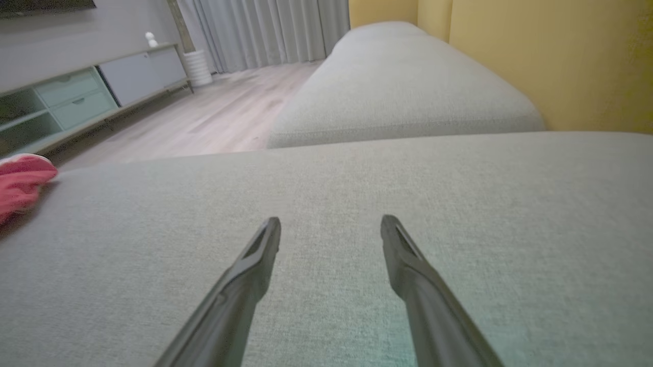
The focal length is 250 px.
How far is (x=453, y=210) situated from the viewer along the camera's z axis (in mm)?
196

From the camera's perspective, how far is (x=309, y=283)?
0.526ft

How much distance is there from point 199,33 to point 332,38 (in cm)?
171.5

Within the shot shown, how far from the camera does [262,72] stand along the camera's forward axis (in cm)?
310.0

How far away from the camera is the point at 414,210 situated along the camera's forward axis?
7.95 inches

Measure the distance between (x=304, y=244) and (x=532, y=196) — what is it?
0.615 feet

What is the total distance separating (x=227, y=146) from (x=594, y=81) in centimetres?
142.2

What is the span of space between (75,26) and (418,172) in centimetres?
298.8

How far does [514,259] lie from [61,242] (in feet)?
1.29

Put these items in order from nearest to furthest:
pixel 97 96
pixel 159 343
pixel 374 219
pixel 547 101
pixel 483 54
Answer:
pixel 159 343
pixel 374 219
pixel 547 101
pixel 483 54
pixel 97 96

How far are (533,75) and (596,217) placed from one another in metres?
0.50

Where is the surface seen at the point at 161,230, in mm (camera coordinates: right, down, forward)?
(-150, 24, 226)

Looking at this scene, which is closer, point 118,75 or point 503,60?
point 503,60

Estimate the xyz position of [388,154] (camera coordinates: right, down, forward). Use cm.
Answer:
(7.2, -5.8, 29.5)

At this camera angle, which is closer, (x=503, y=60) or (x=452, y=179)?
(x=452, y=179)

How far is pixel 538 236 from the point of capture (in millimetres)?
167

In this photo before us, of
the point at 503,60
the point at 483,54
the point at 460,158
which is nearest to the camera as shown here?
the point at 460,158

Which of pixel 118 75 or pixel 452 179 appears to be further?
pixel 118 75

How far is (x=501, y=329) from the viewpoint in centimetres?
12.6

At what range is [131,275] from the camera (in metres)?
0.19

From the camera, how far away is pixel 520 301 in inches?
5.32

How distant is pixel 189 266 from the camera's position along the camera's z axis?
0.609 feet

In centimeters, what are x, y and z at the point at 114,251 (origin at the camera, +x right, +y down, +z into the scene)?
(-18.5, 4.2, 21.4)
